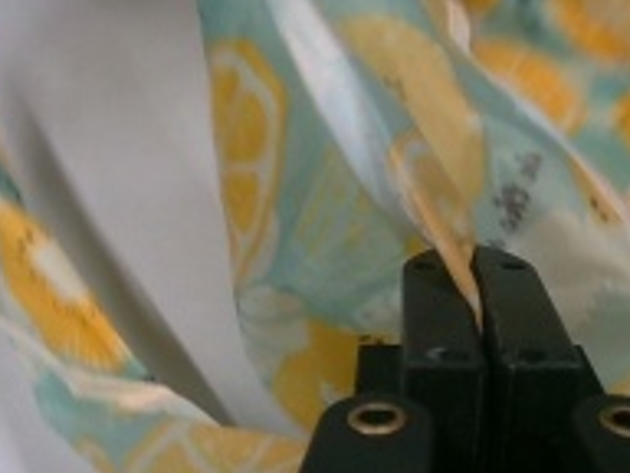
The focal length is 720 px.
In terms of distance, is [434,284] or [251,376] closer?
[434,284]

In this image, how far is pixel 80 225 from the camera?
0.661 feet

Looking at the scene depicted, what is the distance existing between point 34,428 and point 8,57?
130 millimetres

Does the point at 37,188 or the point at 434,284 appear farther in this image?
the point at 37,188

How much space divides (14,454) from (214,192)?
83 millimetres

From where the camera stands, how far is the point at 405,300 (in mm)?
90

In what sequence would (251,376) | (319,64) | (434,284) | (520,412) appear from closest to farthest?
1. (520,412)
2. (434,284)
3. (319,64)
4. (251,376)

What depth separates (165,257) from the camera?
194 mm

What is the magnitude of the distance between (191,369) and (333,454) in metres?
0.12

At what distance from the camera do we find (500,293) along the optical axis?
3.45 inches

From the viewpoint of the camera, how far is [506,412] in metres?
0.07

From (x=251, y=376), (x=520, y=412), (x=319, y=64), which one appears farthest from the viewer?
(x=251, y=376)

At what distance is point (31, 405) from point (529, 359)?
0.441ft

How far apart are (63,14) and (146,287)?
0.12 metres

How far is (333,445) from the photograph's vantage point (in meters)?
0.07

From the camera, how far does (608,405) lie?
0.07 m

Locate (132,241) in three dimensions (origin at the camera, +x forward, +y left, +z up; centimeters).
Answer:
(19.7, 4.8, -0.1)

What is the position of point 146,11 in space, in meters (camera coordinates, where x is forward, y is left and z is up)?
(0.255, 0.057, 0.078)

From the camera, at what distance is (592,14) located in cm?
24.5

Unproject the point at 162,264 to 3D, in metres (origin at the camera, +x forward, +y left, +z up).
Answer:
(0.193, 0.039, -0.007)

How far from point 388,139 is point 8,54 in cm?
17.3

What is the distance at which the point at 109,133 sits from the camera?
22.1 centimetres

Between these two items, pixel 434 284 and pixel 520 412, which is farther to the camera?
pixel 434 284
